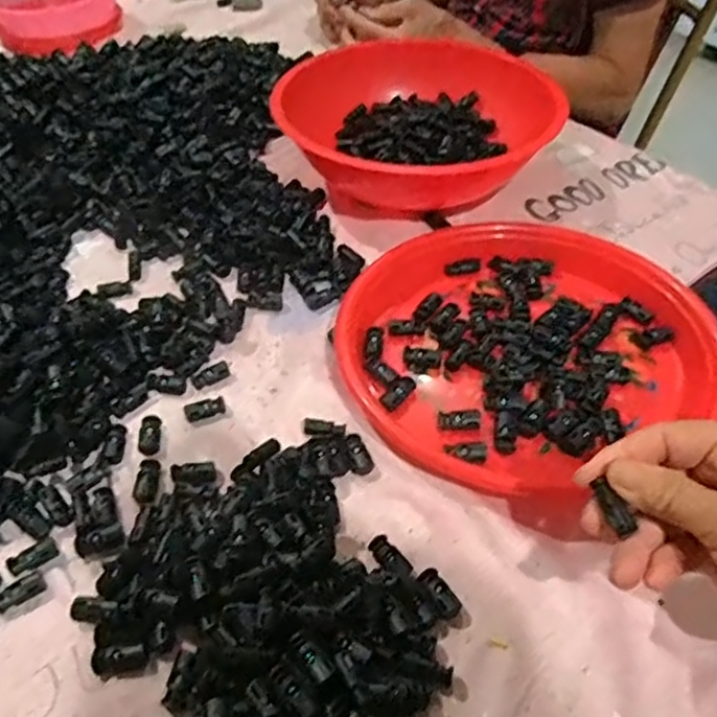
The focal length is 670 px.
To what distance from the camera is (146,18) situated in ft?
3.089

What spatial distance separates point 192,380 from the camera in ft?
1.522

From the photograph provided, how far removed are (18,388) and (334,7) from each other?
2.029 ft

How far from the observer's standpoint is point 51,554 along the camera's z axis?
372 mm

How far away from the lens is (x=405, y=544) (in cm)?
37.5

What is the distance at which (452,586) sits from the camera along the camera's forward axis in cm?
36.0

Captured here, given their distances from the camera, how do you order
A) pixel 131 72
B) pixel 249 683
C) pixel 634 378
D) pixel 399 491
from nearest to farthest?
1. pixel 249 683
2. pixel 399 491
3. pixel 634 378
4. pixel 131 72

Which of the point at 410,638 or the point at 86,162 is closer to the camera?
the point at 410,638

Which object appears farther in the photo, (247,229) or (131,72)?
(131,72)

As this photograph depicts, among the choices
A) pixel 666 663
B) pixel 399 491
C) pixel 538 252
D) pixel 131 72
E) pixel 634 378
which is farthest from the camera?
pixel 131 72

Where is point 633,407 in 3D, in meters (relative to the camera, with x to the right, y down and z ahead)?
(0.182, 0.033, 0.448)

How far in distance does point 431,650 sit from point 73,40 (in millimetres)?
865

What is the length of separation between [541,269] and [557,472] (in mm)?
194

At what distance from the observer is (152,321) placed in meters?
0.491

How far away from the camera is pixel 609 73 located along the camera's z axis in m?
0.869

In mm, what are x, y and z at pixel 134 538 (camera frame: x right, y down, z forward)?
(-129, 104, 375)

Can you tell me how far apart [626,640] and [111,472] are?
0.310 meters

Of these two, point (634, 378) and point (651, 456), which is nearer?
point (651, 456)

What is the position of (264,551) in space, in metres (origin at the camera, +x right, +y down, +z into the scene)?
(-0.051, 0.104, 0.354)

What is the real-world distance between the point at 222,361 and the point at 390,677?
0.246m

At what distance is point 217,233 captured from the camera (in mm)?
559

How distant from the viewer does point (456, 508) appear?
39.1cm

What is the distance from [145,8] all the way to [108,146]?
468 millimetres
